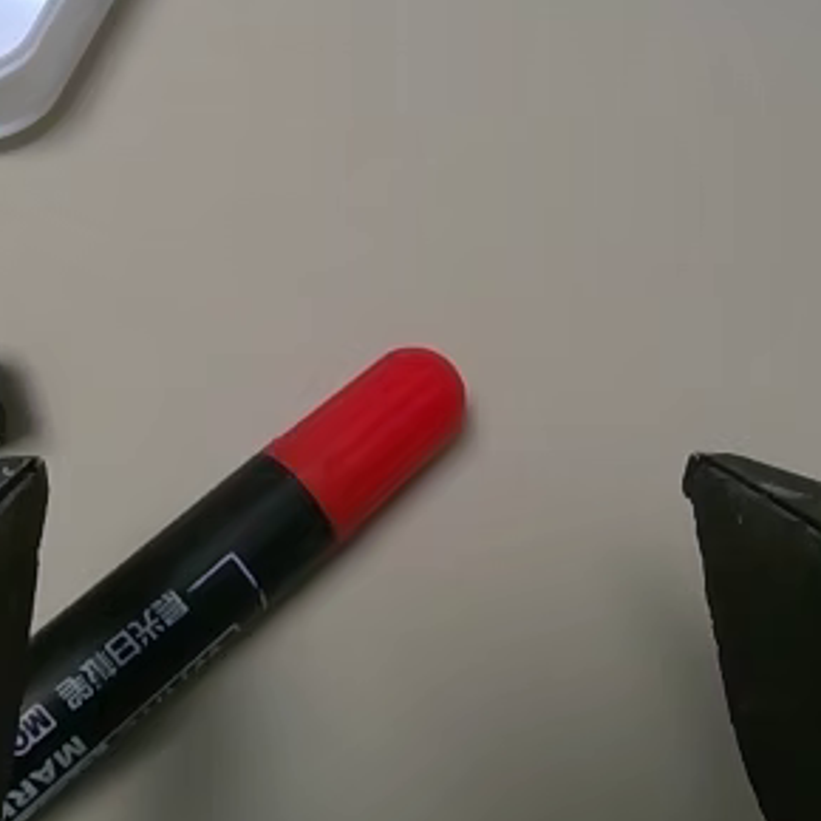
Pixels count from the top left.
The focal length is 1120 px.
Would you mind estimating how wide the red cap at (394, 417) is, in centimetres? About 1.7 centimetres, judging by the image.
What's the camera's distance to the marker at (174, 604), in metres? I'd estimate 0.154 metres.
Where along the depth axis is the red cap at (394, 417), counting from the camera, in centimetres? 16.8 centimetres or so.
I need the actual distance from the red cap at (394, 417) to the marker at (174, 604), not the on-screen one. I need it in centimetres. Around 4.3 centimetres.
